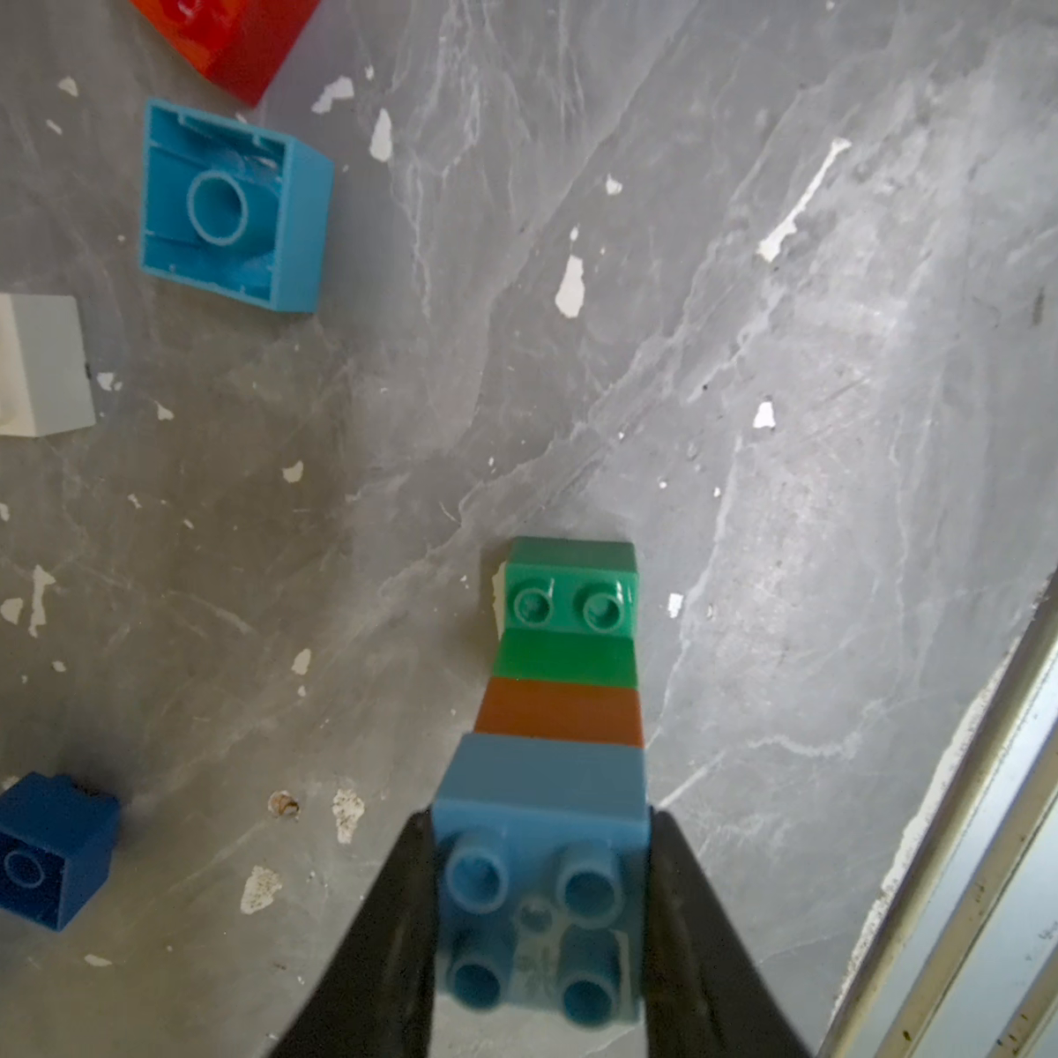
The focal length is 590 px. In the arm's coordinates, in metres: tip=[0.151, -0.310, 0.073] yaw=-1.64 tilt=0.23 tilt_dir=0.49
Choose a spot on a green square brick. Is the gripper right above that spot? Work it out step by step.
Green square brick: at (571, 582)
Where the gripper would land: (527, 847)
Offset right in the image ≈ 0.005 m
Offset up in the image ≈ 0.026 m
Image right, in the arm's axes = (cos(yaw), sin(yaw)) = (cos(-1.64), sin(-1.64)) = (-0.069, -0.998)
Image up, in the arm's axes = (-sin(yaw), cos(yaw)) = (0.998, -0.069)
Move = offset right × image right + offset up × image up = 0.005 × (-0.069, -0.998) + 0.026 × (0.998, -0.069) = (0.026, -0.007) m
New position = tip + move = (0.151, -0.310) + (0.026, -0.007) = (0.177, -0.317) m
Length of the move = √(0.026² + (-0.007)²) = 0.027 m
Lined up (within 0.02 m)? 0.027 ≥ 0.02, so no
